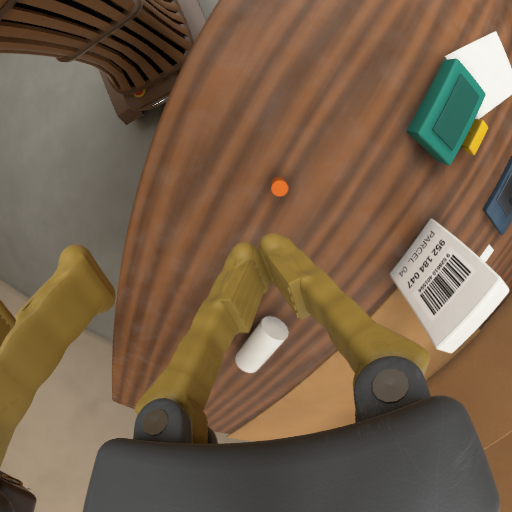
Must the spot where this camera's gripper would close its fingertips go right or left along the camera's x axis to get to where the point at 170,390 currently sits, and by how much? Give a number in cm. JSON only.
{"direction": "left", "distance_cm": 3.2}

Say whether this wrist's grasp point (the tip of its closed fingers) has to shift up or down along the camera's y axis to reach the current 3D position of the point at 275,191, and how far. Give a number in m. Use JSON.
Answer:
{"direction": "up", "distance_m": 0.086}

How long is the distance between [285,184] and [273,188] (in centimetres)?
1.6

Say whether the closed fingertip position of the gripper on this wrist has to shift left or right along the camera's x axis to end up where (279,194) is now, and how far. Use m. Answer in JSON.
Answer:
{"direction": "right", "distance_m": 0.026}

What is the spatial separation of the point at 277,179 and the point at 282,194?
0.069 ft

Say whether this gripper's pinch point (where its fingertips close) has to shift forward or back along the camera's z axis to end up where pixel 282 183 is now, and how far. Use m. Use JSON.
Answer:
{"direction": "forward", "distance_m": 0.175}

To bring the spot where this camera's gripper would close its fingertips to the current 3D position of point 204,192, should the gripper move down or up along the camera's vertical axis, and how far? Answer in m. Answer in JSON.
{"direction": "up", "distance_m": 0.090}

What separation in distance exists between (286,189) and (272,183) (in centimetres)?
2.0

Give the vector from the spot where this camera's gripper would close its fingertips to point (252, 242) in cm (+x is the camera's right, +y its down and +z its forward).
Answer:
(-1.0, -2.2, 24.0)

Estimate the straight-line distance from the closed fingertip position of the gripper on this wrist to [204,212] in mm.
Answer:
237

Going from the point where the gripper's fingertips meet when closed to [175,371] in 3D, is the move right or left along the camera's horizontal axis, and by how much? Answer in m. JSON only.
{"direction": "left", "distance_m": 0.032}

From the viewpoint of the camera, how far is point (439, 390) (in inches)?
22.48

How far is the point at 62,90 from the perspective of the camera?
30.01 inches

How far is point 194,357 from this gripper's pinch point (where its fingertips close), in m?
0.070

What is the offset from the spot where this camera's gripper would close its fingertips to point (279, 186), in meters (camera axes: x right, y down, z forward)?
(0.026, -0.092, 0.177)

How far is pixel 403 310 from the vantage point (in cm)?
44.9

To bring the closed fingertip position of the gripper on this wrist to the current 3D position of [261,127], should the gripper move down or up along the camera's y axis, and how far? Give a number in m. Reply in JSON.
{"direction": "up", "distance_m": 0.165}

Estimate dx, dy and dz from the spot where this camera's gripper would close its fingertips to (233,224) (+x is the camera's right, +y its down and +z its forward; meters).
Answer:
(-0.037, -0.048, 0.225)

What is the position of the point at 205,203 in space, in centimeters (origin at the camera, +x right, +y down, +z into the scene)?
(-7.2, -7.4, 34.3)

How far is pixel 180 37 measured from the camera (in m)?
0.539
